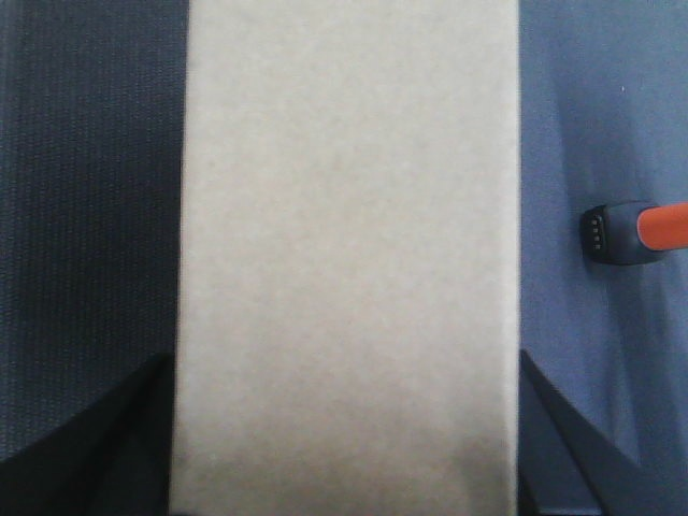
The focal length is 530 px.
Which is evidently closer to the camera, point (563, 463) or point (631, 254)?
point (563, 463)

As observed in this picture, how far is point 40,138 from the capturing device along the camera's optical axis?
0.565 ft

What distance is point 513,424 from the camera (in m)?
0.07

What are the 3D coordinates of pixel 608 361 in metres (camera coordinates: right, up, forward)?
(0.170, -0.077, 0.333)

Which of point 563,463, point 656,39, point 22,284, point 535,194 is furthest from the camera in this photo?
point 656,39

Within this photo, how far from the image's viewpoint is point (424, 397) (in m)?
0.07

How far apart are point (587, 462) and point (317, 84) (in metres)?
0.06

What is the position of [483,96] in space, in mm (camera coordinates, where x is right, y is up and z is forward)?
(21, 20, 76)

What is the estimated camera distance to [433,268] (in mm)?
75

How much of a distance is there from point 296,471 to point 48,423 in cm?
12.1

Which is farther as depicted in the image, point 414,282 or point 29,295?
point 29,295

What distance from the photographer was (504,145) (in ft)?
0.25

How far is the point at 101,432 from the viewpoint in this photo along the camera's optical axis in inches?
2.88

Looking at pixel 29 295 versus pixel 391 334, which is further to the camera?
pixel 29 295

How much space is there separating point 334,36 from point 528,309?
254 mm

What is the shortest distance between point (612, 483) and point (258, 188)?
0.194ft

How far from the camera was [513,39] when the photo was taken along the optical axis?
77mm

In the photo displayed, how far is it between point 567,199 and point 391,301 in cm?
29.6

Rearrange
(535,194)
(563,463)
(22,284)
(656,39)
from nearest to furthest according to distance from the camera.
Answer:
(563,463), (22,284), (535,194), (656,39)

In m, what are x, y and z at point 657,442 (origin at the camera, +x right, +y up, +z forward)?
(0.218, -0.139, 0.363)

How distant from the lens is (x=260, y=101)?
7.7 cm

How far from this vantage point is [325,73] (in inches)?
3.02

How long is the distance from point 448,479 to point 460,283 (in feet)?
0.09
